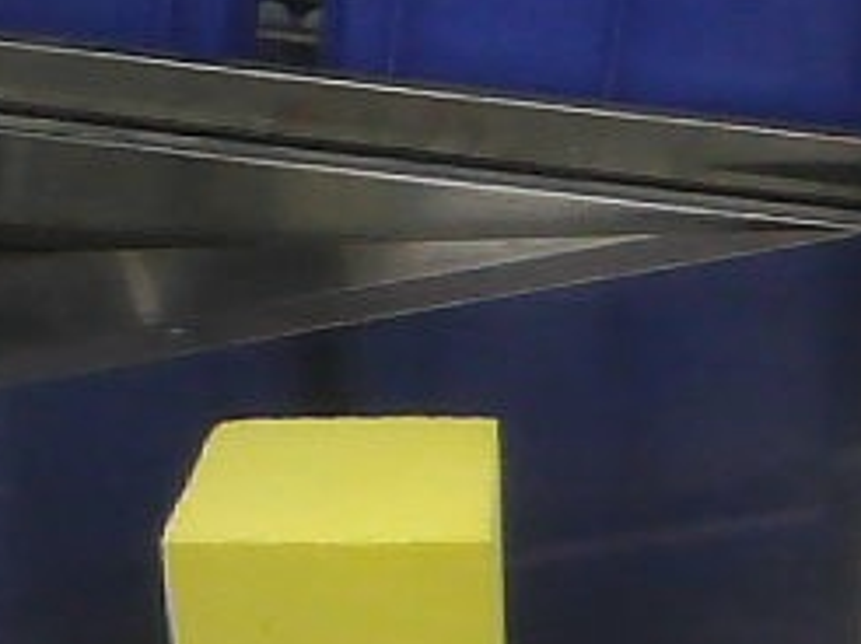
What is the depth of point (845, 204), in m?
0.78
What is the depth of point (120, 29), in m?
0.79
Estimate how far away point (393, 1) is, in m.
0.77
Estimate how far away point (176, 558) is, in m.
0.31
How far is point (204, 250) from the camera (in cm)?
72.9
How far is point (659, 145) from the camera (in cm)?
76.7
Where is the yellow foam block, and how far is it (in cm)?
(337, 589), 30.9 cm
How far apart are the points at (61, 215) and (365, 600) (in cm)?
45.7
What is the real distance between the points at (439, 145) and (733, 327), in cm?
17.4
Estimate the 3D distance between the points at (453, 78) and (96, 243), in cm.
18.3
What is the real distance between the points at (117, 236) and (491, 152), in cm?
16.9
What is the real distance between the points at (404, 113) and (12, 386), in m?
0.22
